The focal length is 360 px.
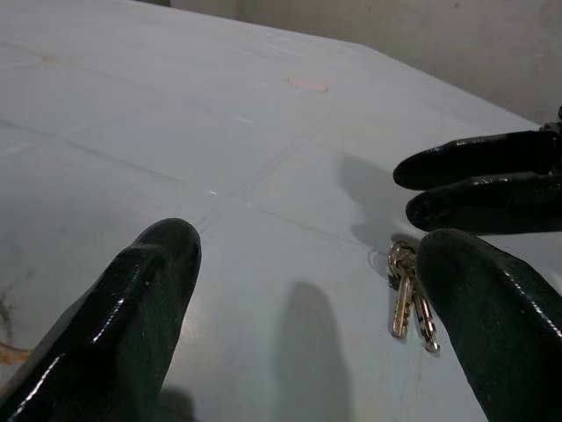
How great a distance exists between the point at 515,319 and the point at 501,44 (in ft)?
3.246

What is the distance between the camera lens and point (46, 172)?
0.165 meters

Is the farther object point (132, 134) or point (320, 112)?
point (320, 112)

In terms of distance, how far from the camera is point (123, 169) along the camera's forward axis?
0.594 ft

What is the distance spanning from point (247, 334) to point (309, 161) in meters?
0.145

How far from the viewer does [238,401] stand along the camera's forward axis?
102 millimetres

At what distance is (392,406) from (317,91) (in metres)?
0.342

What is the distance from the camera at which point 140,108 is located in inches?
9.73

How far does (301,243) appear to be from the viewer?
0.168 meters

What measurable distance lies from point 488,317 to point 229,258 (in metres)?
0.100

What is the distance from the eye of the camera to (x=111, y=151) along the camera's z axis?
0.192 m

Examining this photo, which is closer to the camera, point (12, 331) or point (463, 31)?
point (12, 331)

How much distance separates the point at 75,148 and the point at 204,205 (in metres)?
0.079

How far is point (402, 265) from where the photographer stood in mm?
168

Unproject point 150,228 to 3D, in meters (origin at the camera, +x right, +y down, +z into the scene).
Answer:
(-0.034, 0.004, 0.089)

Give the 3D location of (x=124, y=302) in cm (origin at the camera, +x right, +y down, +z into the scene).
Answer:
(-2.8, 1.6, 6.1)

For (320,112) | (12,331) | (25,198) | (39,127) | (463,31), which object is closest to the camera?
(12,331)

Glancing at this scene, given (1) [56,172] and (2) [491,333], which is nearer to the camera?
(2) [491,333]

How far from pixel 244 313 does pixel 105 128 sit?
0.152 m

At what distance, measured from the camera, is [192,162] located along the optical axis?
0.667 feet

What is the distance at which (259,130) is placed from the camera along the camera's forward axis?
0.263 metres

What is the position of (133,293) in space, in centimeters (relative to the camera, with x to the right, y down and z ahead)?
(-2.7, 1.5, 6.3)

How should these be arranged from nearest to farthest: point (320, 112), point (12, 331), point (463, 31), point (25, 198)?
point (12, 331)
point (25, 198)
point (320, 112)
point (463, 31)
